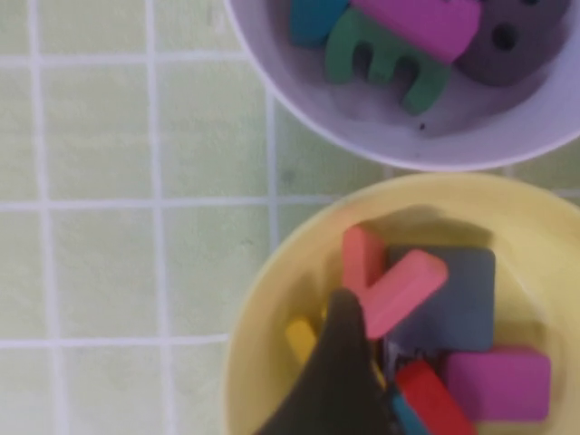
the pale yellow bowl seen at (263, 307) depth estimate	166 millimetres
pixel (474, 100) depth	174 millimetres
camera-to-pixel (175, 40) distance	192 millimetres
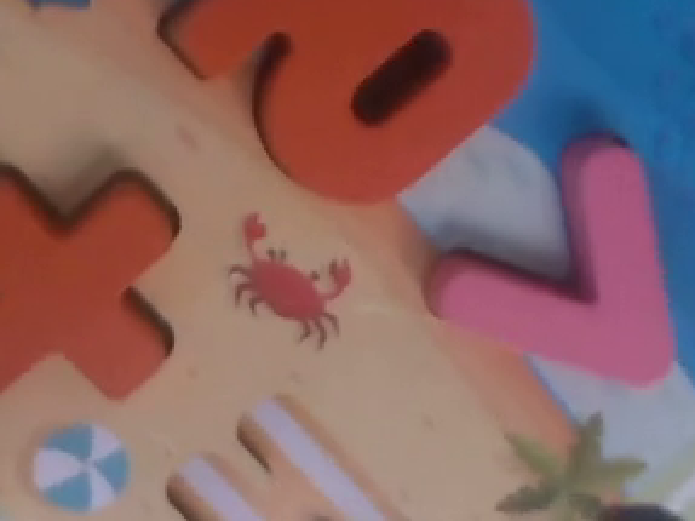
the orange plus seen at (54, 279) depth estimate	190 millimetres
pixel (621, 30) depth	204 millimetres
camera-to-pixel (187, 100) distance	195 millimetres
